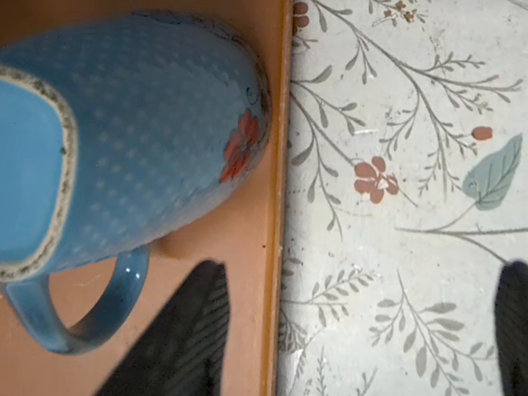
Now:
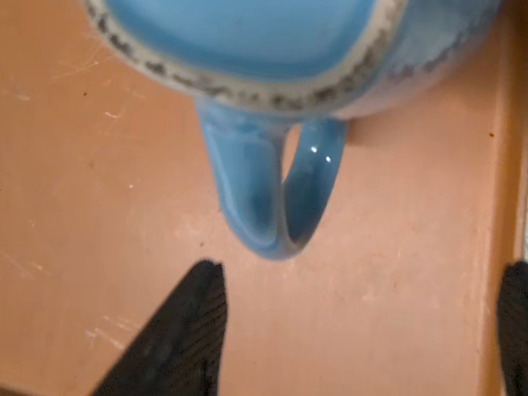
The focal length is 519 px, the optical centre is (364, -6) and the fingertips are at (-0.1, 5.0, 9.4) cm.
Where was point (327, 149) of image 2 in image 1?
[135, 266]
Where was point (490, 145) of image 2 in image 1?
[262, 254]
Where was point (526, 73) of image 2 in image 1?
[277, 201]
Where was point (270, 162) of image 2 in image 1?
[38, 294]
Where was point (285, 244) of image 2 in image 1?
[78, 344]
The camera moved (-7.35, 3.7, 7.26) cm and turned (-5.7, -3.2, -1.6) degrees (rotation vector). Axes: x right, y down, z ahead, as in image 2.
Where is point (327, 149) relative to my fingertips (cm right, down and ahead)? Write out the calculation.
Match in image 1: (135, 266)
Lens distortion: small
Corrected for the turn = (135, 266) rotated by (5.7, 3.2, 1.6) degrees = (172, 193)
Shift in x = 172 - 327 = -155 px
Pixels from centre = 172 - 364 = -192 px
Depth = (focal length * move right - pixels from centre * move ahead) / shift = (519 * (-7.35) - (-192) * 7.26) / (-155) = (-3814.65 - (-1393.92)) / (-155) = -2420.73 / (-155) = 15.6 cm
Right of the camera ~ -1.1 cm
Down from the camera ~ 4.4 cm
From the fingertips = (right, down, depth) - fingertips = (-1.1, 4.4, 15.6) - (-0.1, 5.0, 9.4) = (-1.0, -0.6, 6.2) cm
Would closing now pinch that exact spot? no
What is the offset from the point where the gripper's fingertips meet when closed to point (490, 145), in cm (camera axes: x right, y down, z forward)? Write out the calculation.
Match in image 1: (262, 254)
Lens distortion: small
Corrected for the turn = (262, 254) rotated by (5.7, 3.2, 1.6) degrees = (289, 188)
Shift in x = 289 - 490 = -201 px
Pixels from centre = 289 - 364 = -75 px
Depth = (focal length * move right - pixels from centre * move ahead) / shift = (519 * (-7.35) - (-75) * 7.26) / (-201) = (-3814.65 - (-544.5)) / (-201) = -3270.15 / (-201) = 16.3 cm
Right of the camera ~ 4.0 cm
Down from the camera ~ 4.5 cm
From the fingertips = (right, down, depth) - fingertips = (4.0, 4.5, 16.3) - (-0.1, 5.0, 9.4) = (4.1, -0.5, 6.9) cm
Would closing now pinch that exact spot? no
